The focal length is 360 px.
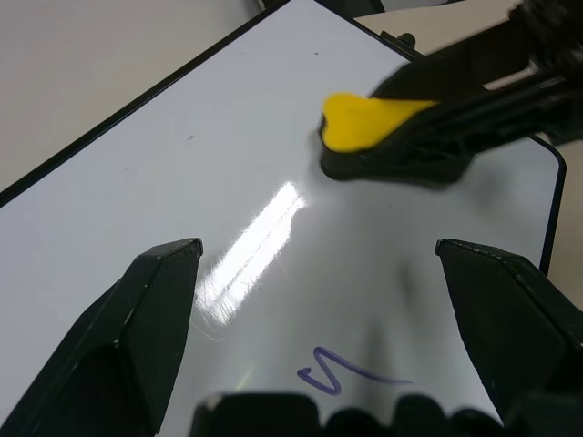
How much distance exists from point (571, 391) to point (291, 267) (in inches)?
3.54

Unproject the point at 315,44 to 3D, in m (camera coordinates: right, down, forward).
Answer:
(0.014, -0.100, 0.201)

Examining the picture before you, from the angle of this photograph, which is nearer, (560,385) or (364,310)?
(560,385)

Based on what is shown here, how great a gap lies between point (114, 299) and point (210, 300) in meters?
0.06

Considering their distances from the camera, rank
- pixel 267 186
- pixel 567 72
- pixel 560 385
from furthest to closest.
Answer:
pixel 267 186, pixel 567 72, pixel 560 385

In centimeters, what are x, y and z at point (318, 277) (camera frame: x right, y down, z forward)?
(1.0, 2.1, 13.5)

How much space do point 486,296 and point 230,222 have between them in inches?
3.56

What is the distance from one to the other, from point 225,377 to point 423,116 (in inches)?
4.48

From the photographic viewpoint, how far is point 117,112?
0.490 ft

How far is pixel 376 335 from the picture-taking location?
12.9cm

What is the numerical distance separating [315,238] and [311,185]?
26 mm

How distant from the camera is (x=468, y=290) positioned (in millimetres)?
88

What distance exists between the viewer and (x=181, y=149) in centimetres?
14.8

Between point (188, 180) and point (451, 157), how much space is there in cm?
10.4

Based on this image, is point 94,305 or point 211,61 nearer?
point 94,305

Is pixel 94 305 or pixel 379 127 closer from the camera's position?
pixel 94 305

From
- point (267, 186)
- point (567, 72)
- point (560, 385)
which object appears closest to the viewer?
point (560, 385)

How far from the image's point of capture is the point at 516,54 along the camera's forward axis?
139 millimetres

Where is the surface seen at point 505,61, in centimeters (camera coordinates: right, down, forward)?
(8.5, -6.4, 14.1)

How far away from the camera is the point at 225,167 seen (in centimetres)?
14.9

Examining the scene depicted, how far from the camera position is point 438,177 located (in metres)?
0.16

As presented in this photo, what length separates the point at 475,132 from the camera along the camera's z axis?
4.94 inches

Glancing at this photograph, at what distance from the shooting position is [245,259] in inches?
5.22
